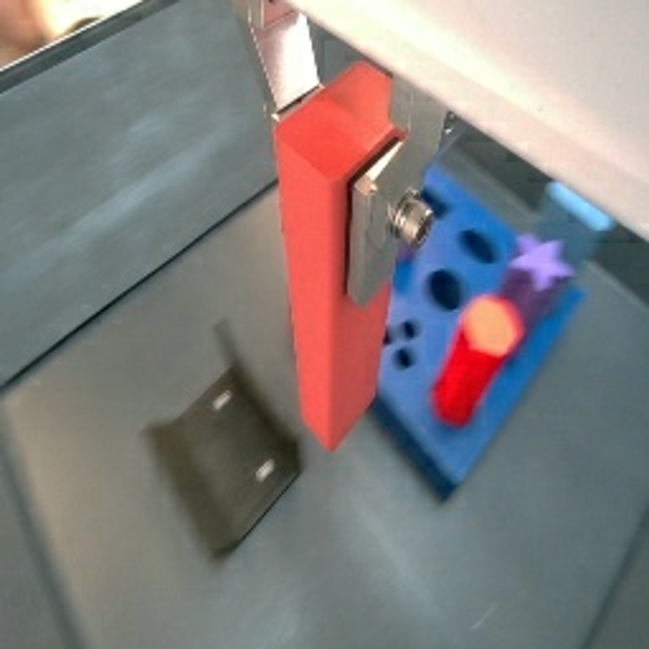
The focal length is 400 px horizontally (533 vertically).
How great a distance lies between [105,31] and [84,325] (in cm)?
31.8

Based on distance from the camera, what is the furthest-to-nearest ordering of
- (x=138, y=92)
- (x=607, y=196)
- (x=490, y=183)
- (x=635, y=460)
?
(x=490, y=183), (x=138, y=92), (x=635, y=460), (x=607, y=196)

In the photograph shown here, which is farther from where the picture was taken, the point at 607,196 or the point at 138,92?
the point at 138,92

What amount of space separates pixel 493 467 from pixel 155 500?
34.1 cm

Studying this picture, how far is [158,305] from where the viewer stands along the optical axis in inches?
19.11

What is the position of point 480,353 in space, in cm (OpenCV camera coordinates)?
(11.9, 1.6, 28.8)

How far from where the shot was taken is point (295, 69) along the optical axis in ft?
0.404

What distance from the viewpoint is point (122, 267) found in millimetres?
484

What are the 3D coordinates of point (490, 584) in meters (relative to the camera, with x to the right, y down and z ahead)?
(0.158, 0.178, 0.358)

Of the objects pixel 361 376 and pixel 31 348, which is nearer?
pixel 361 376

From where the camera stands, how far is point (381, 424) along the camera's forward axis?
0.420 meters

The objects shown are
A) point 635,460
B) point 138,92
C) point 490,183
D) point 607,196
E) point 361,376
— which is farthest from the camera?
point 490,183

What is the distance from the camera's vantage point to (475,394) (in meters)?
0.325

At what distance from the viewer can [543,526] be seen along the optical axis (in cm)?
37.7

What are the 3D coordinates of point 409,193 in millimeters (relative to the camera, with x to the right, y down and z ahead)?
(26, -28, 113)

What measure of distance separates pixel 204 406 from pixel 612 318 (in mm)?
484

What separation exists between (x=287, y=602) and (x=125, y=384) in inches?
9.86

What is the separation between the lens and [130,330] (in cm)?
47.1

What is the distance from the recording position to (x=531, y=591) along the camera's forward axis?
35.5 centimetres

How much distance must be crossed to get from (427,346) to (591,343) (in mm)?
216

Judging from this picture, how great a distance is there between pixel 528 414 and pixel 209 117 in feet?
1.546

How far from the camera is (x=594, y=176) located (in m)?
0.064

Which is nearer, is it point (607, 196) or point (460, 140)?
point (607, 196)
